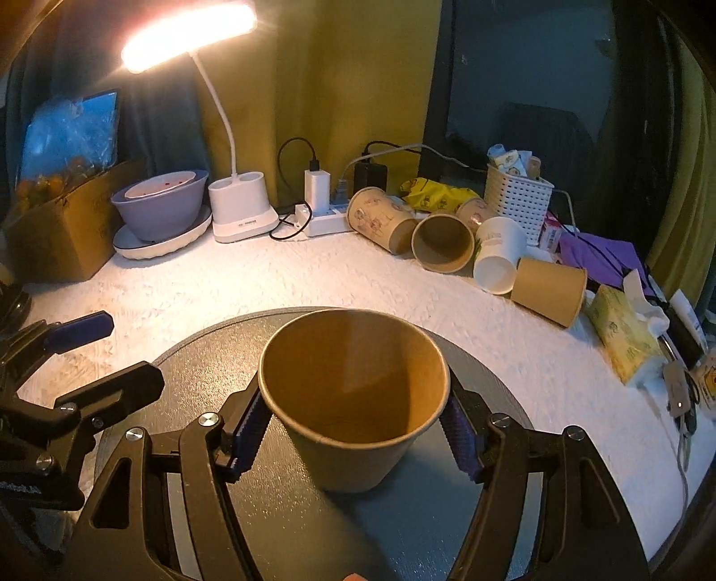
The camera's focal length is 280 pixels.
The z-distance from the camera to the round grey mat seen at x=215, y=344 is 8.2in.
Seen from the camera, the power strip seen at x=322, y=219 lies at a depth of 14.6in.
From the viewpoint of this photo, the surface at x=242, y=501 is 4.4in away.
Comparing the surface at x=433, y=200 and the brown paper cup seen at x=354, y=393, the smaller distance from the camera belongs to the brown paper cup seen at x=354, y=393.
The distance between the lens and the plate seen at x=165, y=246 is 11.9in.
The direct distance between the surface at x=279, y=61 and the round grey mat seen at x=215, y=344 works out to 15.0in.
